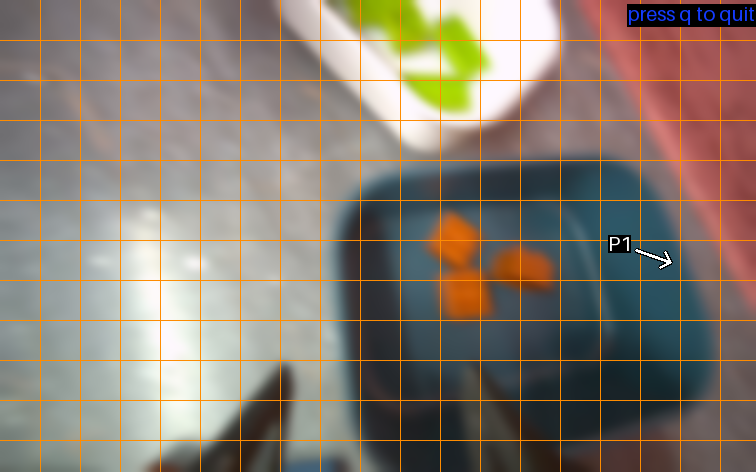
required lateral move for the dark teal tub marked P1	right
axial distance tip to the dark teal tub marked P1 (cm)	9.5
